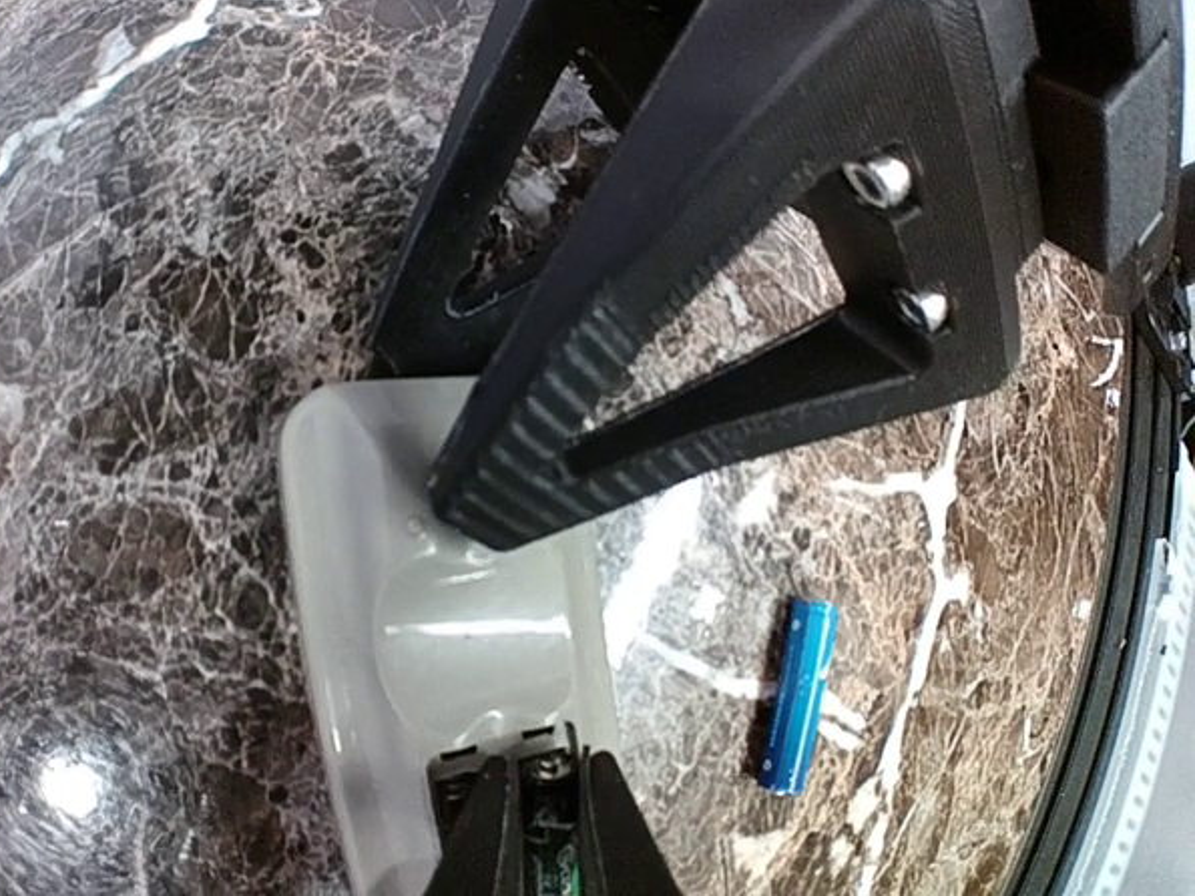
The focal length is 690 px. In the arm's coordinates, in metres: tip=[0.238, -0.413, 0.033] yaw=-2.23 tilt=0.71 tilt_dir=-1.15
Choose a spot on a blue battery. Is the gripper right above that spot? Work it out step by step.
Blue battery: at (814, 619)
Where the gripper would land: (551, 782)
Offset right in the picture ≈ 0.067 m
Offset up in the picture ≈ 0.019 m
Picture right, in the arm's axes = (cos(yaw), sin(yaw)) = (cos(-2.23), sin(-2.23)) = (-0.612, -0.790)
Picture up, in the arm's axes = (-sin(yaw), cos(yaw)) = (0.790, -0.612)
Move = offset right × picture right + offset up × picture up = 0.067 × (-0.612, -0.790) + 0.019 × (0.790, -0.612) = (-0.026, -0.065) m
Target = tip + move = (0.238, -0.413) + (-0.026, -0.065) = (0.212, -0.478) m
Length of the move = √((-0.026)² + (-0.065)²) = 0.070 m
Lined up (within 0.02 m)? 0.070 ≥ 0.02, so no
